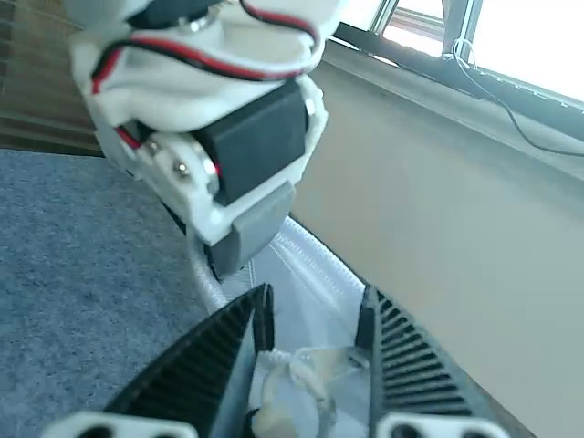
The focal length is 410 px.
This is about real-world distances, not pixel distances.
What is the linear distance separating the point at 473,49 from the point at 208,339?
972mm

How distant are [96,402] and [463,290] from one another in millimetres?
393

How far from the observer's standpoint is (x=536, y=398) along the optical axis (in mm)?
425

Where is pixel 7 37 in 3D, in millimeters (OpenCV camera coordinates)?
(-395, -243, 546)

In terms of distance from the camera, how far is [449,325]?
1.632ft

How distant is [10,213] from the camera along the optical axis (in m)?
0.400

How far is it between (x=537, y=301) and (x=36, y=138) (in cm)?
71.3

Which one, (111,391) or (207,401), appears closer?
(207,401)

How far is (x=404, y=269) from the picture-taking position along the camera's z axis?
1.795 ft

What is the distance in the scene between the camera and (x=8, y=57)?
558mm

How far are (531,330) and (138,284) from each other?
0.399 metres

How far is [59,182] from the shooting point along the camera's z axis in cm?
48.3

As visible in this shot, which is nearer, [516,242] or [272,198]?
[272,198]

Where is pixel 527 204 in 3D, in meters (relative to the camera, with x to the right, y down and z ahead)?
(0.239, -0.016, 0.438)

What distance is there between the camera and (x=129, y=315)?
0.344m

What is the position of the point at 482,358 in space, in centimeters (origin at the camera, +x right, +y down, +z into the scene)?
(20.3, 15.6, 46.7)

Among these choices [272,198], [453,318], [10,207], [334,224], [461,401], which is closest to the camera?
[461,401]

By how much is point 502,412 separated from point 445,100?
35.5 cm

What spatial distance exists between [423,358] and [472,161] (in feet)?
1.435

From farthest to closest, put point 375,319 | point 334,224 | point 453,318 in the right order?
point 334,224, point 453,318, point 375,319

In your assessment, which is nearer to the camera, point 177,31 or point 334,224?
point 177,31

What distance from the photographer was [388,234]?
569 millimetres

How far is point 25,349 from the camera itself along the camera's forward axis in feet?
0.917
